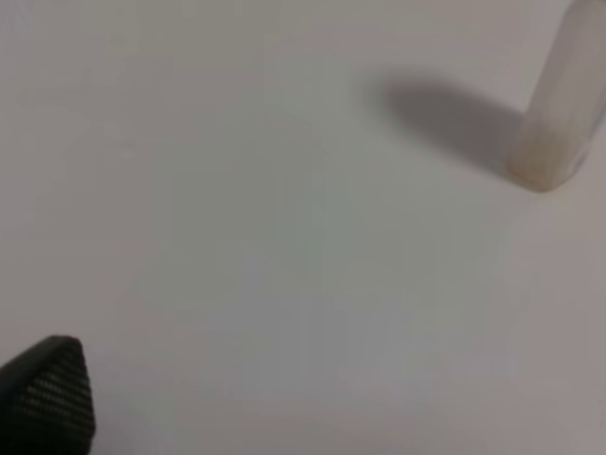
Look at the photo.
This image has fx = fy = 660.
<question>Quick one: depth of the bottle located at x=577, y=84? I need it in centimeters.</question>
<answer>33.8</answer>
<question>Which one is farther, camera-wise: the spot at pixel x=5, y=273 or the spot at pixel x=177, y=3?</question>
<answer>spot at pixel x=177, y=3</answer>
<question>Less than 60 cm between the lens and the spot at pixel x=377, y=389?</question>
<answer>Yep.</answer>
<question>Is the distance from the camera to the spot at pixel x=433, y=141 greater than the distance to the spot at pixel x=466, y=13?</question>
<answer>Nope.</answer>
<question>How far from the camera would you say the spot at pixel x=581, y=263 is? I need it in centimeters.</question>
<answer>35.6</answer>
